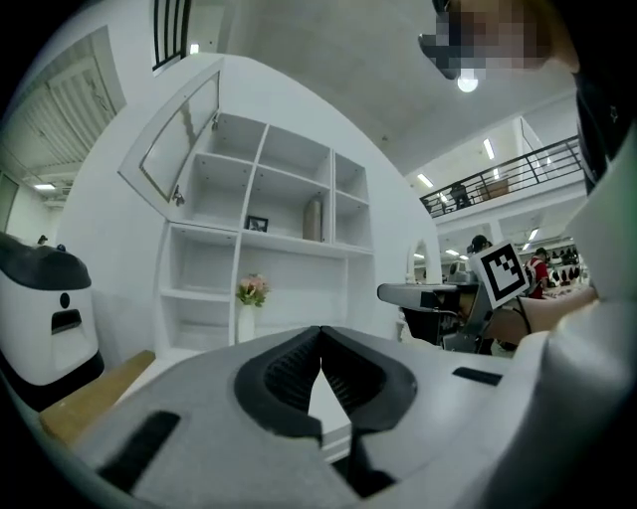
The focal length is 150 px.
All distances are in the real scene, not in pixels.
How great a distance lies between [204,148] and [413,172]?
20.011ft

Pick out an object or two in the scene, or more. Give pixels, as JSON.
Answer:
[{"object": "cabinet door", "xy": [181, 136]}]

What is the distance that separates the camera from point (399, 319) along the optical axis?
121.3 cm

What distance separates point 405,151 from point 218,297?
6.28 m

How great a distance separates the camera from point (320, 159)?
35.86 inches

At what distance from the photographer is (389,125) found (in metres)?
3.68

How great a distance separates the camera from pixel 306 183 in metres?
0.72

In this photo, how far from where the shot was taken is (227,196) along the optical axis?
0.72 m

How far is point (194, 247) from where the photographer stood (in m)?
0.62

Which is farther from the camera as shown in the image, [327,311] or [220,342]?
[327,311]

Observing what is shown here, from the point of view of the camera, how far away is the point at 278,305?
2.562 ft

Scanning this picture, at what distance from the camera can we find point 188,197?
0.52 meters

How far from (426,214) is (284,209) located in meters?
2.18

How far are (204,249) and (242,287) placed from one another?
11.74 inches

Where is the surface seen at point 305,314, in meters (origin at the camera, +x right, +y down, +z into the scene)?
(-0.076, 0.359, 0.844)

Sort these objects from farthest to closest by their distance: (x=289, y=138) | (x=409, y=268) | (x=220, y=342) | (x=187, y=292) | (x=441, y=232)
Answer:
(x=441, y=232), (x=409, y=268), (x=289, y=138), (x=220, y=342), (x=187, y=292)

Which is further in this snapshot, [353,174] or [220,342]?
[353,174]

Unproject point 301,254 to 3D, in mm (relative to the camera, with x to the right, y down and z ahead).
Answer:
(-102, 8, 893)
